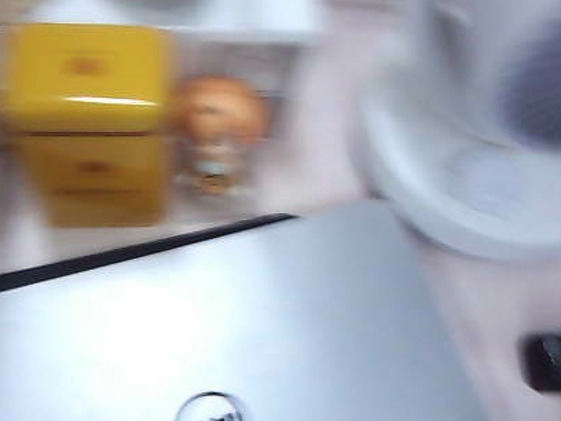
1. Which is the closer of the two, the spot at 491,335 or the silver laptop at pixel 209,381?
silver laptop at pixel 209,381
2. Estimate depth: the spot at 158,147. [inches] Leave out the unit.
14
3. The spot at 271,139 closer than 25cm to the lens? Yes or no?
no
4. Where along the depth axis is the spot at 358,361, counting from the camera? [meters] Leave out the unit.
0.39
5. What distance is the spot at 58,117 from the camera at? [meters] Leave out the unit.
0.31
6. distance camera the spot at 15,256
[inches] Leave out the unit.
16
